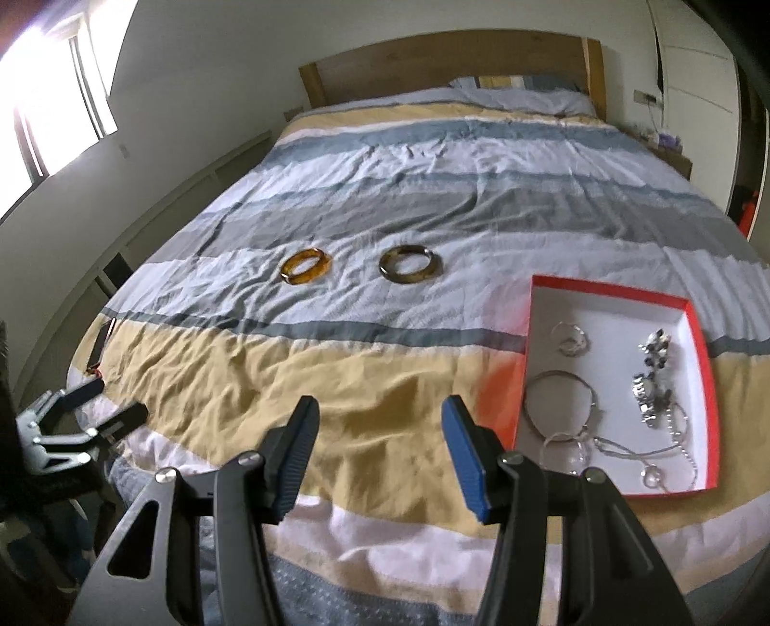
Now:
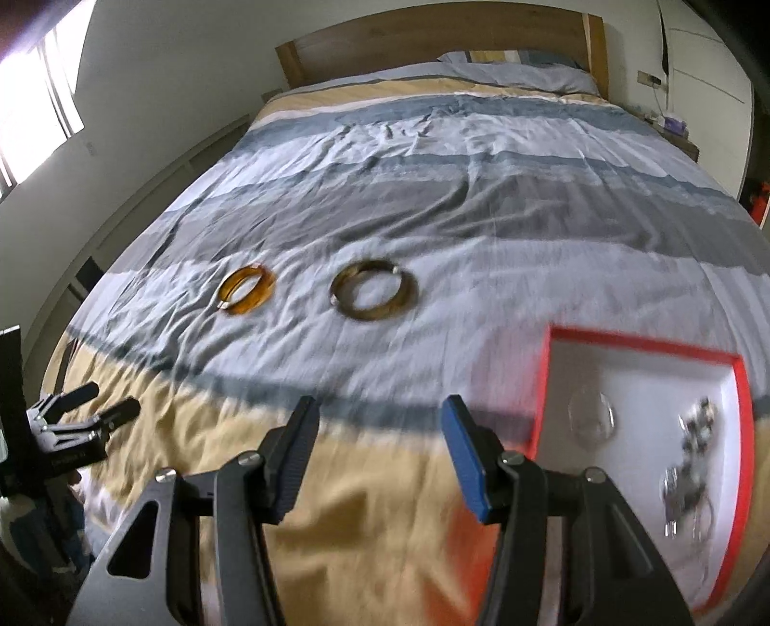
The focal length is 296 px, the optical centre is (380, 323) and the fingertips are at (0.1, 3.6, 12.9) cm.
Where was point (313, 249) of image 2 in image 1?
[361, 239]
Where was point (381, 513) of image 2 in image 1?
[428, 393]
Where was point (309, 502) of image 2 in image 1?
[374, 391]
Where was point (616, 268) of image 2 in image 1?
[587, 250]
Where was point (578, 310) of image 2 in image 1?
[556, 275]
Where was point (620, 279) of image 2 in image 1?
[590, 257]
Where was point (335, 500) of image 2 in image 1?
[395, 385]
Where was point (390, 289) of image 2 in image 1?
[423, 264]
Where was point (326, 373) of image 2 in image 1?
[380, 314]
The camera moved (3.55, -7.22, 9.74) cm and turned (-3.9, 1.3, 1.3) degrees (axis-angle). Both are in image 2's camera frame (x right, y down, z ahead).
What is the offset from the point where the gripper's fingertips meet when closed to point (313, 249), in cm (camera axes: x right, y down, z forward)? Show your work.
Same point in image 1: (361, 239)
Lens distortion: small
Without the rotation = (361, 239) rotated by (3.9, -1.3, -1.3) degrees = (352, 217)
Shift in x = 352 − 313 = 39 px
Pixels from centre = 352 − 380 = -28 px
Depth = (focal length × move right − pixels from centre × move ahead) / shift = (296 × 3.55 − (-28) × 9.74) / 39 = (1050.8 − (-272.72)) / 39 = 1323.52 / 39 = 33.9 cm
Right of the camera ≈ -8.0 cm
Down from the camera ≈ -8.8 cm
Offset = (right, down, depth) − fingertips = (-8.0, -8.8, 33.9) − (0.1, 3.6, 12.9) = (-8.1, -12.4, 21.0) cm
Would closing now pinch that exact spot? no
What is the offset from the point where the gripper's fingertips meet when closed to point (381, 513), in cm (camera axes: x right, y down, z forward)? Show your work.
Same point in image 1: (428, 393)
Lens distortion: too large to triangulate
Estimated depth ≈ 15.6 cm
Right of the camera ≈ 0.0 cm
Down from the camera ≈ 11.8 cm
Offset = (right, down, depth) − fingertips = (0.0, 11.8, 15.6) − (0.1, 3.6, 12.9) = (-0.1, 8.2, 2.7) cm
Would closing now pinch that exact spot? no
